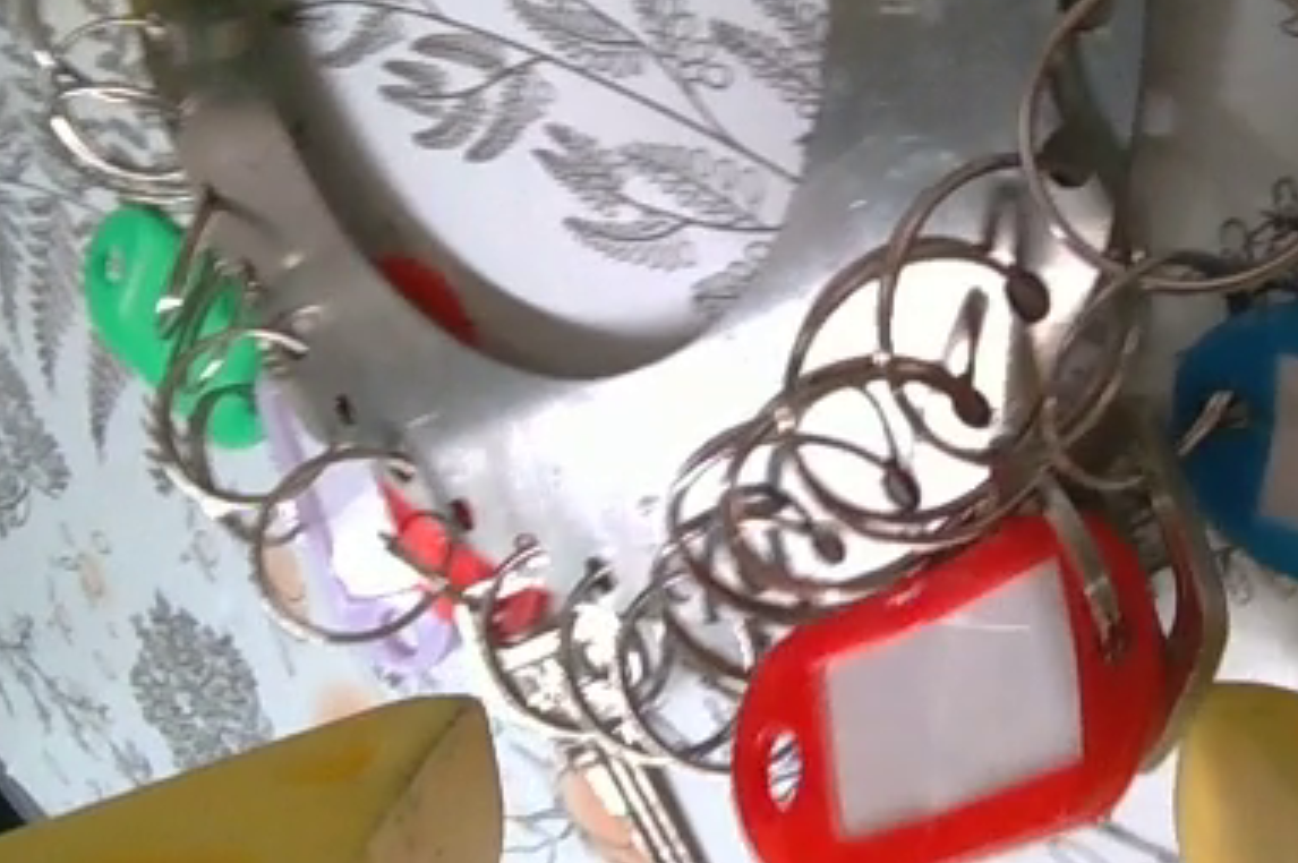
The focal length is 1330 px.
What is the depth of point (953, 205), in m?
0.109
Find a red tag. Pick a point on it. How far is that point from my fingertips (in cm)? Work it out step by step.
Where the fingertips would meet: pixel (838, 749), depth ≈ 9.3 cm
Red tag: pixel (942, 721), depth ≈ 10.4 cm
Forward = object depth - fingertip depth = 10.4 - 9.3 = 1.1 cm
Right of the fingertips ≈ 0.8 cm
Down from the fingertips ≈ 0.2 cm
Total distance = √(forward² + right² + down²) = √(1.1² + 0.8² + 0.2²) = 1.4 cm
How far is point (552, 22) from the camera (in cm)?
13.4
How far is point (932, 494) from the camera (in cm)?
11.2
